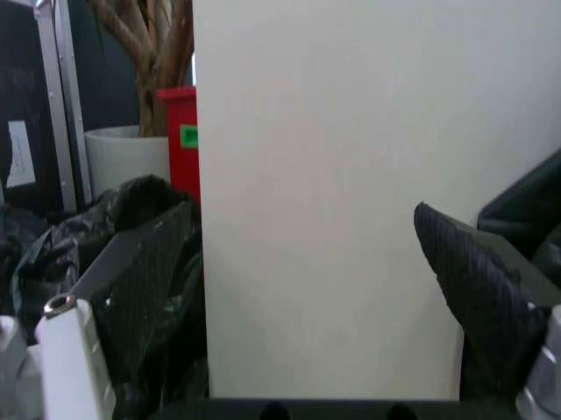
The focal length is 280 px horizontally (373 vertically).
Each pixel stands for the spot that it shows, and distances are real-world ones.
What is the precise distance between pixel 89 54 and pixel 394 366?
1.117 m

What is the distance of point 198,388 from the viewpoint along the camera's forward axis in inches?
21.80

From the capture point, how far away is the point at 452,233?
101 mm

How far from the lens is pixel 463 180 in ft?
1.317

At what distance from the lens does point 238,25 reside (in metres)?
0.445

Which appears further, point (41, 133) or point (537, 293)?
point (41, 133)

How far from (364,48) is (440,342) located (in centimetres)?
36.0

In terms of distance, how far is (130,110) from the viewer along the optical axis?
1.089 metres

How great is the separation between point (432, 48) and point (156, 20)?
883 mm

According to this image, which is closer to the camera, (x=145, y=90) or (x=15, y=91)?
(x=15, y=91)

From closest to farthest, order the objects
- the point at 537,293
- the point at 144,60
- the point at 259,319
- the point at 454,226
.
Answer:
the point at 537,293 → the point at 454,226 → the point at 259,319 → the point at 144,60

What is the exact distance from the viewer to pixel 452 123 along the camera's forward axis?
393 millimetres

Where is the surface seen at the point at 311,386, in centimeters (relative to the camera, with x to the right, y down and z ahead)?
(6.0, 24.2, 52.3)

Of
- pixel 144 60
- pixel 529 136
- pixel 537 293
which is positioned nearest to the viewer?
pixel 537 293

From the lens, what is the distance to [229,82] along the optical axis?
0.465m

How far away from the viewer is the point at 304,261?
0.485m

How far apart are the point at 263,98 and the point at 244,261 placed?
0.215 meters

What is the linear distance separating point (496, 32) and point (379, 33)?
0.144 meters

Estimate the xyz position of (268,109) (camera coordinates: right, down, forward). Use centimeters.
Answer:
(-1.7, -12.3, 45.7)

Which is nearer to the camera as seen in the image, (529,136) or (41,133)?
(529,136)

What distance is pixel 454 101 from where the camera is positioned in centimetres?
38.8

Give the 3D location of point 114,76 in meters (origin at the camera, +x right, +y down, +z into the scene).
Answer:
(-0.597, -0.368, 1.021)

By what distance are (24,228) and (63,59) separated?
557mm
